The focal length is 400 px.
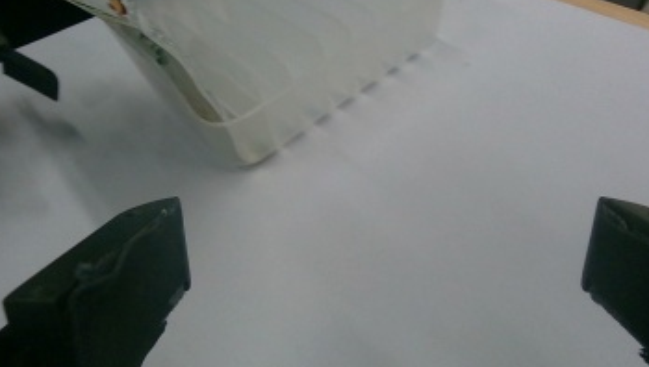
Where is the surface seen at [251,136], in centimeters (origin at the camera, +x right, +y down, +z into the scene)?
(-4.5, -2.9, 25.5)

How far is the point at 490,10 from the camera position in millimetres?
361

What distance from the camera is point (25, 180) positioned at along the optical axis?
310mm

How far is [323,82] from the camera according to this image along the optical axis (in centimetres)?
27.3

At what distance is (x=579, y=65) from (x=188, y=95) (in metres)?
0.29

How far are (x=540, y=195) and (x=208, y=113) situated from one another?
0.20 m

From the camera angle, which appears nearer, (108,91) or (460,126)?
(460,126)

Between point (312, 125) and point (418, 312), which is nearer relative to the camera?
point (418, 312)

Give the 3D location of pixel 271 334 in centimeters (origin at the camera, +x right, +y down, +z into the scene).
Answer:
(-2.7, 7.8, 21.0)

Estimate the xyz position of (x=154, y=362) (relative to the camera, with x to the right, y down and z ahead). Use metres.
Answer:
(-0.087, 0.092, 0.211)

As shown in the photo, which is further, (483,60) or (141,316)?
(483,60)

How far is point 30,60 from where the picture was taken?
31.5 cm

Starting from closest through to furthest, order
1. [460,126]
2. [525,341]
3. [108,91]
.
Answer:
1. [525,341]
2. [460,126]
3. [108,91]

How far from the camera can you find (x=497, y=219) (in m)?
0.23

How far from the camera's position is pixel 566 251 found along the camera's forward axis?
21.1cm

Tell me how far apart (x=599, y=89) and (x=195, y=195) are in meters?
0.30

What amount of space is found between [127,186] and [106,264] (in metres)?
0.25

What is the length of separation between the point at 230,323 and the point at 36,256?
14.4 cm

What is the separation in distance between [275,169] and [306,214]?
0.148 ft

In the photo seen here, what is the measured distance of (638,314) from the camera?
2.76 inches

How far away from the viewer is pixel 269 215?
0.840 feet

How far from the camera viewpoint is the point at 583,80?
0.29m

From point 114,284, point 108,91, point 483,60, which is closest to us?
point 114,284
